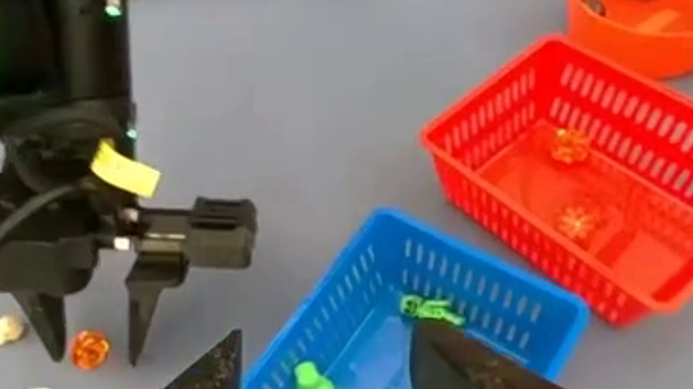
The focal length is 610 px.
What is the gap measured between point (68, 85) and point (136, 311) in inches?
4.87

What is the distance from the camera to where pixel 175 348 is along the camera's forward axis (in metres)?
0.349

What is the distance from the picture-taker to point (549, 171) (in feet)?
1.302

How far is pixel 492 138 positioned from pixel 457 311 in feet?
0.386

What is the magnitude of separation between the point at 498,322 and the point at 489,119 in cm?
12.8

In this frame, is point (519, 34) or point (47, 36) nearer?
point (47, 36)

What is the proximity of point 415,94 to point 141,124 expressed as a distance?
0.685ft

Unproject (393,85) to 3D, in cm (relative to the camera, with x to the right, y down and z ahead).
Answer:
(3.2, -7.8, 45.9)

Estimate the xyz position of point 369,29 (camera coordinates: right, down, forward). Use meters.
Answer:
(0.015, -0.129, 0.499)

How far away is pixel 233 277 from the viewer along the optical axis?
37.5 cm

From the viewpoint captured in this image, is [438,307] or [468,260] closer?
[468,260]

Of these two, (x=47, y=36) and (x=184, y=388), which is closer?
(x=184, y=388)

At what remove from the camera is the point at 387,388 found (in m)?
0.322

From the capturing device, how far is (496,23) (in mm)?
486

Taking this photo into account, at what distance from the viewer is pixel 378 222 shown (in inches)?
12.74

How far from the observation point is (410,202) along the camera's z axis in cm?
39.6

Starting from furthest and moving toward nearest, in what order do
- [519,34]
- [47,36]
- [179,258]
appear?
[519,34] > [179,258] > [47,36]

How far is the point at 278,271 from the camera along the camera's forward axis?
37.5 cm

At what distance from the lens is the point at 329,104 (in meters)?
0.455

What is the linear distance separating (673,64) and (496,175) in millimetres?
132

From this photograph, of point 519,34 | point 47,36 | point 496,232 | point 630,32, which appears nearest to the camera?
point 47,36

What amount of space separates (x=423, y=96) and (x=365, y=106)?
0.041m

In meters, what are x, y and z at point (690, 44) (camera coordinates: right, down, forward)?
(0.201, -0.088, 0.400)
